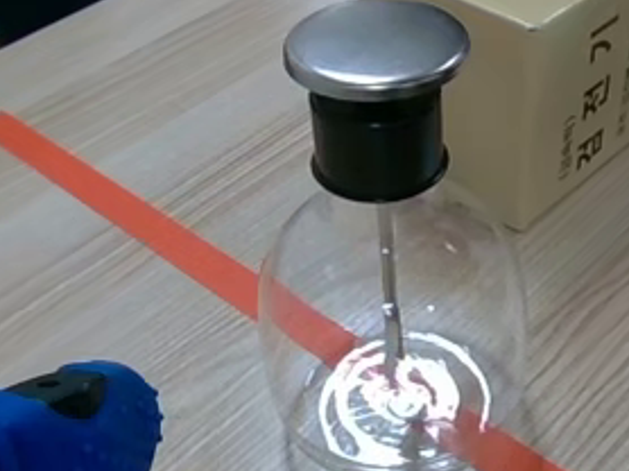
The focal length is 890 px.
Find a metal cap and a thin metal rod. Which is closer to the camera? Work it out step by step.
Metal cap: at (360, 50), depth ~ 22.9 cm
Thin metal rod: at (385, 216), depth ~ 26.0 cm
Compare the depths: 22.9 < 26.0
Closer: metal cap
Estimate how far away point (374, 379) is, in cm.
28.6
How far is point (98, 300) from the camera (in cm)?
39.2
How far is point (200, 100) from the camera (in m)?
0.490
